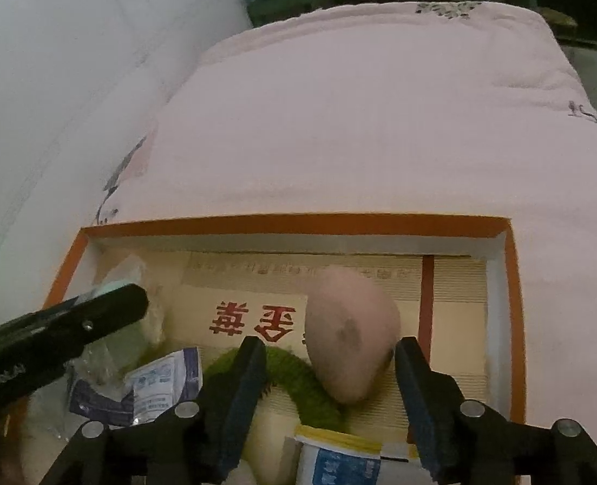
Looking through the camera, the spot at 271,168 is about 249 millimeters away.
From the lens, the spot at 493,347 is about 122 millimeters away.
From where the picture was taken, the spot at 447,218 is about 137 millimeters away.
